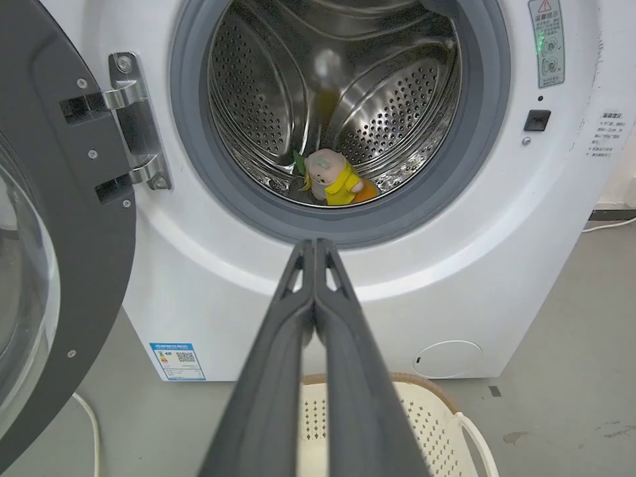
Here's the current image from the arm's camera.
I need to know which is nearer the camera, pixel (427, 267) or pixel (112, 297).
Pixel (112, 297)

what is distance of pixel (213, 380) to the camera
58.3 cm

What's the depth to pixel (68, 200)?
27.1 cm

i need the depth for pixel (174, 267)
42.3 cm

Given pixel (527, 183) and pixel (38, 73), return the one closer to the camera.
Pixel (38, 73)

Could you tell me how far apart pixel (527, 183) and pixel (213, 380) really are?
57.7 cm

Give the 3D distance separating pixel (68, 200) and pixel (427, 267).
40.5 cm

